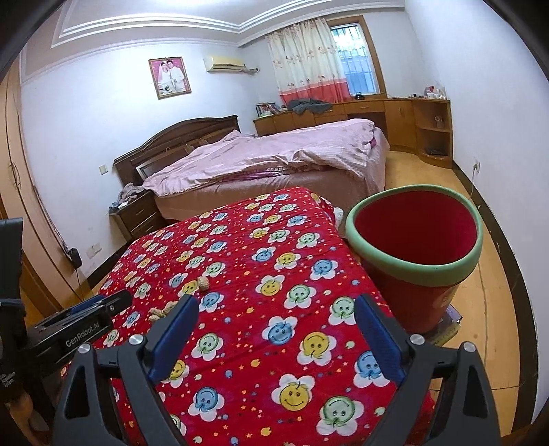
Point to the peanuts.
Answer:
(164, 310)

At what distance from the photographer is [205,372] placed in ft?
0.598

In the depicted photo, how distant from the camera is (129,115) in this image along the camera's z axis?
1.641 meters

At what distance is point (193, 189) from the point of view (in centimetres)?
144.7

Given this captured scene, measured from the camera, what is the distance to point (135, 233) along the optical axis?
1675mm

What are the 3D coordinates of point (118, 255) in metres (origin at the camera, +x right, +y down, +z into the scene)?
(-1.672, 0.186, 1.798)

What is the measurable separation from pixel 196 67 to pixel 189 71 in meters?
0.167

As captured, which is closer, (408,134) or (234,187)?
(234,187)

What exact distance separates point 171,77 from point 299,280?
3.096m

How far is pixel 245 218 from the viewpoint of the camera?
1.561 feet

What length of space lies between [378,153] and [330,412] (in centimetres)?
141.5

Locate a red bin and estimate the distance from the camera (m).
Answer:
[411, 246], 0.410 m

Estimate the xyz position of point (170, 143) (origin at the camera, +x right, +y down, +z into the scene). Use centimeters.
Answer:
(-127.2, -114.9, 215.5)

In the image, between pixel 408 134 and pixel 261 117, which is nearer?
pixel 408 134

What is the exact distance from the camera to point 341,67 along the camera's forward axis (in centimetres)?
241.6

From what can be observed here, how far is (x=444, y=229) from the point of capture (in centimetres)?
32.6

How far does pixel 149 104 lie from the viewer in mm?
1810

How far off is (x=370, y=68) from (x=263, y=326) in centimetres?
387.8

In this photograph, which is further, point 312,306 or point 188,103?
point 188,103
